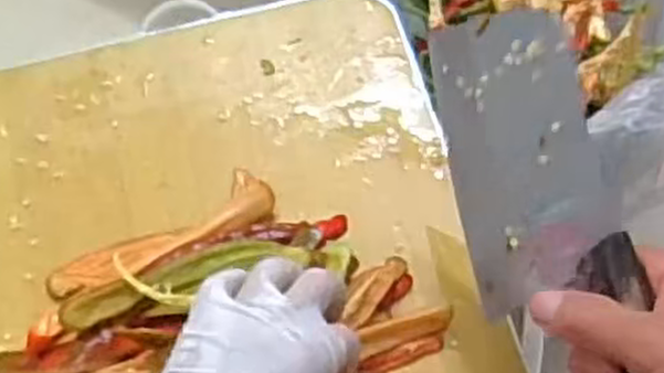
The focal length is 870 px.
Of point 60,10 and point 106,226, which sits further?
point 60,10

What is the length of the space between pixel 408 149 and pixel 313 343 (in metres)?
0.187

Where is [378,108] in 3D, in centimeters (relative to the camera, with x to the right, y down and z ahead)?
(3.0, -4.9, 55.5)

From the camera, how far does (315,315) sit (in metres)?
0.401

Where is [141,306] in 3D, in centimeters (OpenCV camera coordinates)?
(-10.0, 6.4, 47.7)

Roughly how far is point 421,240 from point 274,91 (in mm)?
139

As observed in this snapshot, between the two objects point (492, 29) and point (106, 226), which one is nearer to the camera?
point (492, 29)

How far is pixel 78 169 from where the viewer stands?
55.0 centimetres

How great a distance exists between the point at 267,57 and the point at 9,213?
0.596ft

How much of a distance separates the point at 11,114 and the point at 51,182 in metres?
0.057

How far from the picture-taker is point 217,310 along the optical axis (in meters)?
0.401

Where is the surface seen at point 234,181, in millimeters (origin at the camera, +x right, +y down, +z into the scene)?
(-57, -3, 533)

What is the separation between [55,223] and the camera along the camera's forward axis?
53.4 cm

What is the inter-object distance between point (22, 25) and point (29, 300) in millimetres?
672

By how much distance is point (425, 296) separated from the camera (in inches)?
19.53

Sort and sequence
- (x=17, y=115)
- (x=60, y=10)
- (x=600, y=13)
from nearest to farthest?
(x=17, y=115), (x=600, y=13), (x=60, y=10)

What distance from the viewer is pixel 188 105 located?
22.35 inches

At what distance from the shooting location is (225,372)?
0.376 m

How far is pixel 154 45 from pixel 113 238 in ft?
0.457

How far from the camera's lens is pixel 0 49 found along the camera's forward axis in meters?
1.078

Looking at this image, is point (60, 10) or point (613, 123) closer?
point (613, 123)

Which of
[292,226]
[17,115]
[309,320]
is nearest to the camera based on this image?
[309,320]

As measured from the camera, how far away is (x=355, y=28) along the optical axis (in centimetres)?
58.8
